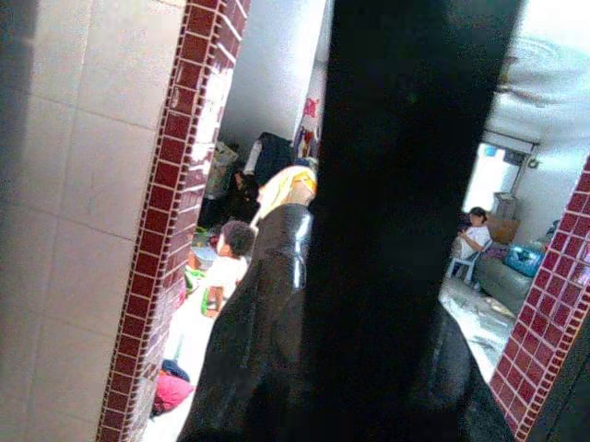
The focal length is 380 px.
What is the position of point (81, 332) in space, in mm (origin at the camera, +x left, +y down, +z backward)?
(475, 244, -808)

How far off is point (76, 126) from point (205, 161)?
251 millimetres

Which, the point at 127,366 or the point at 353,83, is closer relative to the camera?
the point at 353,83

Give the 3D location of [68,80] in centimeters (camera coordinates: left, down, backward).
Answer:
(43.8, -26.5, -70.2)

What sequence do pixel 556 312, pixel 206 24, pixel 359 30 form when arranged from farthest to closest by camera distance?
pixel 556 312, pixel 206 24, pixel 359 30

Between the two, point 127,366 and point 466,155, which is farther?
point 127,366

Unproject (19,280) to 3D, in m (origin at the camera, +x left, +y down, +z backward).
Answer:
(0.602, 0.129, -0.798)

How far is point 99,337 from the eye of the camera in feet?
2.641

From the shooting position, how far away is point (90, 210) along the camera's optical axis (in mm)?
759

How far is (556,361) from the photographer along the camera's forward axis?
77.5cm

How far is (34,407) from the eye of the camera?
854 millimetres

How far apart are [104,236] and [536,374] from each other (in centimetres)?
95.9

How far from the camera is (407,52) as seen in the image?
48 millimetres

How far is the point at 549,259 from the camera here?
871 millimetres

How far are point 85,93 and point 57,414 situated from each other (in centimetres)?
71.7

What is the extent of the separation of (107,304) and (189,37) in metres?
0.562

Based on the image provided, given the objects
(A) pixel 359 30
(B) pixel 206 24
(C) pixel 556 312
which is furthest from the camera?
(C) pixel 556 312

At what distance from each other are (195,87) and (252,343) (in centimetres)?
70.6

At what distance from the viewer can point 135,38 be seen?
67.8cm

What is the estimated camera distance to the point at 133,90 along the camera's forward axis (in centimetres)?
69.8

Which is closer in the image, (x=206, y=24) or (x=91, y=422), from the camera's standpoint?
(x=206, y=24)

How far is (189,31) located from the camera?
670 mm

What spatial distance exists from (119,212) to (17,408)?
1.772 ft
